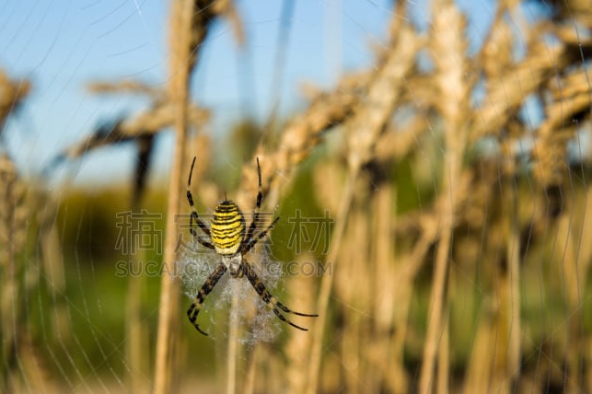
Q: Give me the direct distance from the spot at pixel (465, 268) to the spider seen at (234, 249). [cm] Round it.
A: about 7 centimetres
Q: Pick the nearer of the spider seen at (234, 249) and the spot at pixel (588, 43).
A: the spot at pixel (588, 43)
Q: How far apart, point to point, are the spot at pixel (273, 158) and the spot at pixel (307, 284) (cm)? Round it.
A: about 4 centimetres
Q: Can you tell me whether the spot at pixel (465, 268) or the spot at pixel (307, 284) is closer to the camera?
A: the spot at pixel (307, 284)
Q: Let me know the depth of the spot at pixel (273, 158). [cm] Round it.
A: about 18 centimetres
